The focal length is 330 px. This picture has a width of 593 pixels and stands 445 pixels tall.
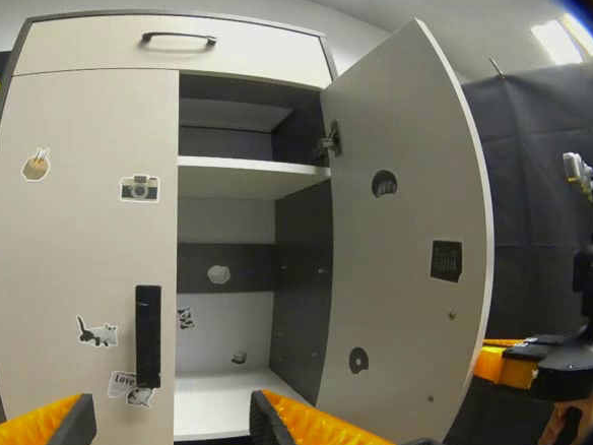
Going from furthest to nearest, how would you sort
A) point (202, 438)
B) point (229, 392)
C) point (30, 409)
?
point (229, 392), point (202, 438), point (30, 409)

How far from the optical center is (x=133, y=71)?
38.3cm

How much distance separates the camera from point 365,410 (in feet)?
1.14

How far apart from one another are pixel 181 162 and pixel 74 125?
0.16m

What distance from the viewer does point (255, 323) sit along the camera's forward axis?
2.368 ft

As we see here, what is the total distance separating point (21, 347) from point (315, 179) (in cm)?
52.4

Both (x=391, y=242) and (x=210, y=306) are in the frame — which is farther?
(x=210, y=306)

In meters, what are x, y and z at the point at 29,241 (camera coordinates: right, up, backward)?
(-0.312, -0.021, -0.290)

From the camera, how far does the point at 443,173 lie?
29.1cm

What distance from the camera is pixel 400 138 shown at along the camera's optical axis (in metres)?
0.34

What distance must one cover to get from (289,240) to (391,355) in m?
0.39

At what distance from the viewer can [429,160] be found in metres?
0.31

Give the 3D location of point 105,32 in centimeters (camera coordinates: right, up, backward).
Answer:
(-26.2, 36.3, -37.4)

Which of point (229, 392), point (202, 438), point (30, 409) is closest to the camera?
point (30, 409)

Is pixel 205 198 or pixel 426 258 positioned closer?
pixel 426 258

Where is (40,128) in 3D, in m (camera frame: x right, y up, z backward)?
(-0.318, 0.154, -0.311)

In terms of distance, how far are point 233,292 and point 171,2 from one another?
1.47m

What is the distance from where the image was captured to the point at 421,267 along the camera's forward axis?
12.41 inches

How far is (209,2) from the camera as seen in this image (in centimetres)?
121.9

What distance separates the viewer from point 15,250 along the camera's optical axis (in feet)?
0.92

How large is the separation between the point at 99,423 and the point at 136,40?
659 millimetres

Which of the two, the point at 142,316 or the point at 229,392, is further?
the point at 229,392

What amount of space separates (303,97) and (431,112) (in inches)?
11.89
